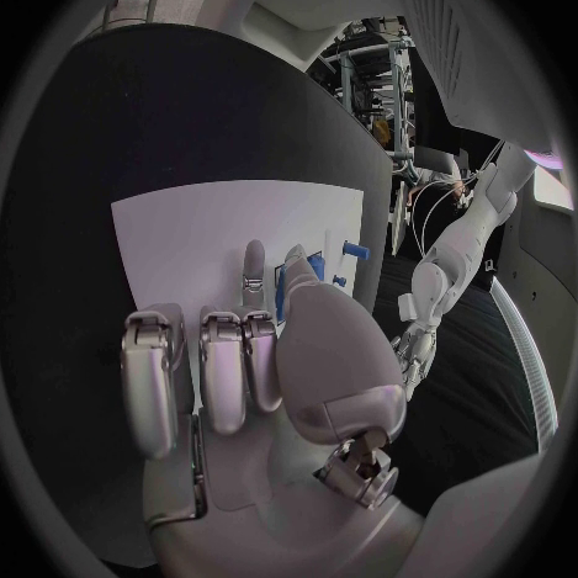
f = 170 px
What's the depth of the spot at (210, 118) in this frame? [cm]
8.7 centimetres
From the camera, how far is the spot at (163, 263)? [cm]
9.0 centimetres
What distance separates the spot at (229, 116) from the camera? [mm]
97 millimetres
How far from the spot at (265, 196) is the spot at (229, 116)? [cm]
6.5 centimetres
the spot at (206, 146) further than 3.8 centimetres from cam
yes
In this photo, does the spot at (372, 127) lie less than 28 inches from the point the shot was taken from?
no
